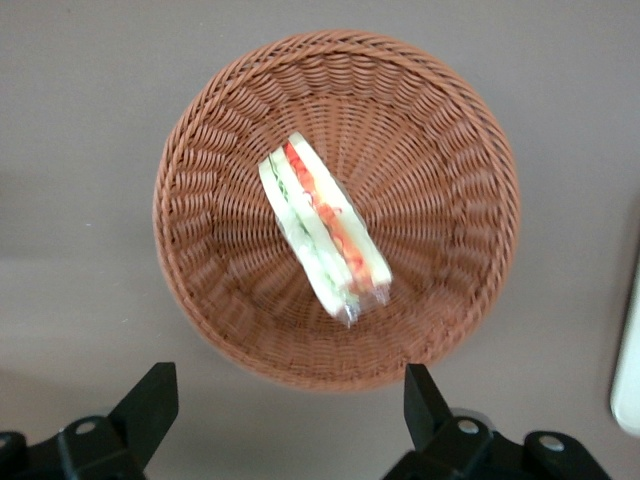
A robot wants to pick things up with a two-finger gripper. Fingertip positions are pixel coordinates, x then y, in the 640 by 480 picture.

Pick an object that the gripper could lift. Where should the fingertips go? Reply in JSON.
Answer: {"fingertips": [[301, 299], [393, 232]]}

